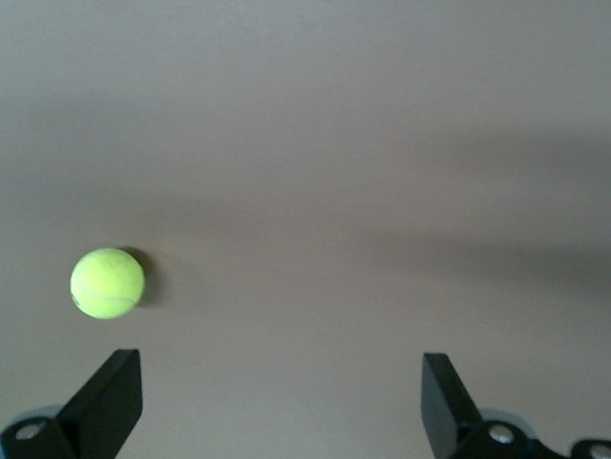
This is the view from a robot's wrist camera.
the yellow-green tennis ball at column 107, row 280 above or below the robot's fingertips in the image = above
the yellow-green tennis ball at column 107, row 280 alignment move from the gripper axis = left: 18.8 cm / down: 6.2 cm
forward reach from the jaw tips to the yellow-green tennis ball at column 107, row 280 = 29.1 cm
